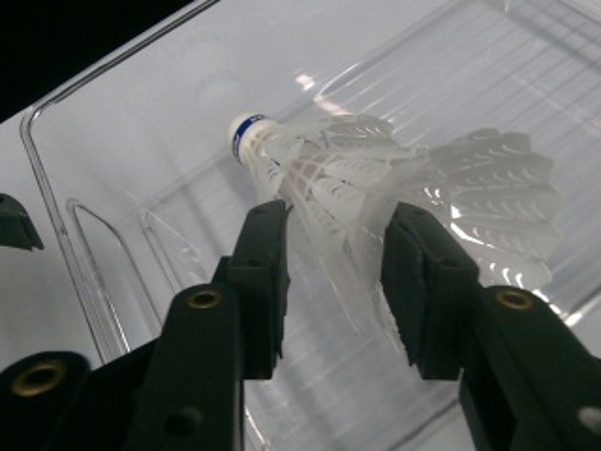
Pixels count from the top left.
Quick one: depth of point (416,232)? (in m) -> 0.087 m.
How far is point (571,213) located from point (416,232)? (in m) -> 0.119 m.
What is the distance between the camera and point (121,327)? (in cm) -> 19.2 cm.
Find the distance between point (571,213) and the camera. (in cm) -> 16.7 cm.
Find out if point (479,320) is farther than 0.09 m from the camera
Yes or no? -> No.
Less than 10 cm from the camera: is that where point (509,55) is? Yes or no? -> No.
